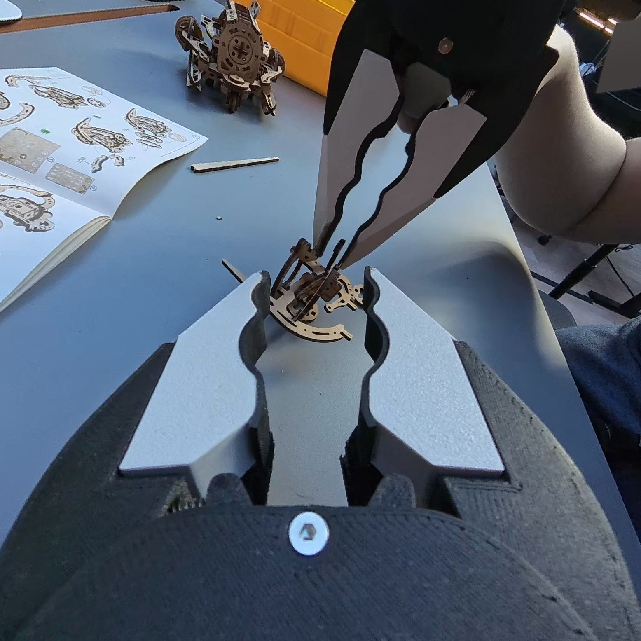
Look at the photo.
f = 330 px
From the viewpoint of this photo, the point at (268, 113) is 14.1 in away.
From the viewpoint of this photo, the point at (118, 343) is 6.4 in away.
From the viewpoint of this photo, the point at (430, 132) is 6.1 in away.
